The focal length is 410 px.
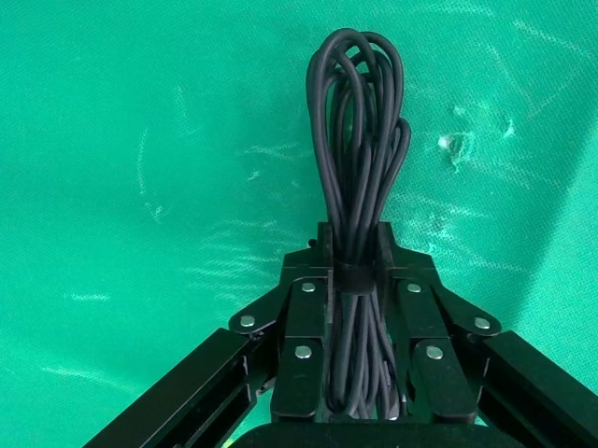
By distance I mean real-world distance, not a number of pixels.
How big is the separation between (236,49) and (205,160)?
5.0cm

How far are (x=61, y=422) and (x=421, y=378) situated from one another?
212mm

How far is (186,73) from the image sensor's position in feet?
0.602

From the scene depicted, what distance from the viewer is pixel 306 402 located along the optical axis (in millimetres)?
80

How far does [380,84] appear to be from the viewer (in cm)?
14.9

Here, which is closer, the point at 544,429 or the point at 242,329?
the point at 544,429

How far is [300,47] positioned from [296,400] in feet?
0.481

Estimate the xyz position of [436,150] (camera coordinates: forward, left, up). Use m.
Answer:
(0.175, -0.061, 0.032)

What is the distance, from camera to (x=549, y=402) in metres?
0.079

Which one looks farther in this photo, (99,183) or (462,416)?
(99,183)

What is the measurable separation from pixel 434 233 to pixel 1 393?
0.765ft

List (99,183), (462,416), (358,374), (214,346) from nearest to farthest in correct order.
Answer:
(462,416) < (214,346) < (358,374) < (99,183)

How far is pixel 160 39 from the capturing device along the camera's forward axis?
0.183 meters

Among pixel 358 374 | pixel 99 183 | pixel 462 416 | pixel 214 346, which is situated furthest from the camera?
pixel 99 183

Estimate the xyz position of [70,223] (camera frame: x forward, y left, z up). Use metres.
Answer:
(0.201, 0.108, 0.000)

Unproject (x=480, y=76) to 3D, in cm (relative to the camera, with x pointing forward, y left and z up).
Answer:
(16.8, -7.8, 6.4)

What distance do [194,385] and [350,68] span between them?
0.115m

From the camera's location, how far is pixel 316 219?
0.186 metres

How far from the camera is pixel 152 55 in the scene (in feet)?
0.604

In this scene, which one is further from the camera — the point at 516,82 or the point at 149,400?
the point at 516,82

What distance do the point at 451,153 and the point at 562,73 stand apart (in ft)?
0.186

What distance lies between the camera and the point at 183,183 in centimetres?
19.1

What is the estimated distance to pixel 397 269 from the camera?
129mm
